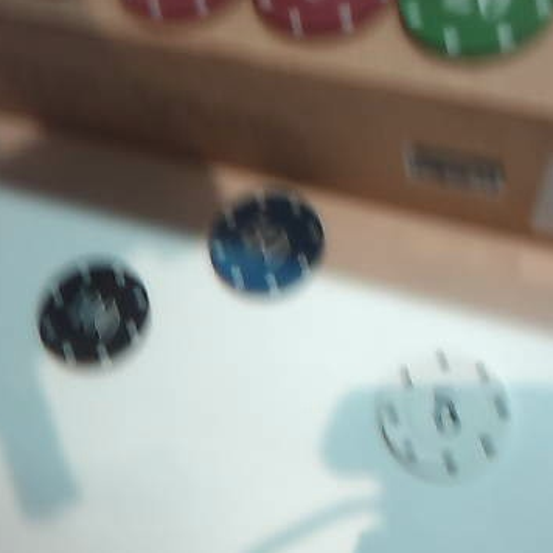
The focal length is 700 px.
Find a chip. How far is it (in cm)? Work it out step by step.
Pixel: (459, 22)
Opposite edges: (404, 24), (549, 24)
Span in the image = 549 - 404 = 145 px
True span ≈ 3.4 cm
Distance from the camera = focal length · true span / span in the image = 700 · 3.4 / 145 = 16.4 cm
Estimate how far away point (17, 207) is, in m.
0.257
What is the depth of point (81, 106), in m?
0.236
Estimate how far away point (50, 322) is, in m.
0.243
